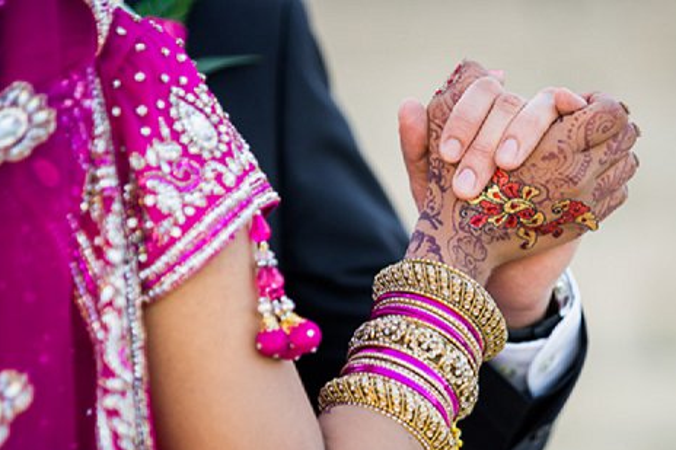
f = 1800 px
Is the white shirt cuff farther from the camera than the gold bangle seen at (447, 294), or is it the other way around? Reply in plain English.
It's the white shirt cuff.
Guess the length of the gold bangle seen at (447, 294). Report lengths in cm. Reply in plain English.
I'd say 7.1 centimeters.
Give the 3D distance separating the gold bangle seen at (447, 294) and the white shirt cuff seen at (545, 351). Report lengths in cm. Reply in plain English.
Straight line: 18.8 centimeters.
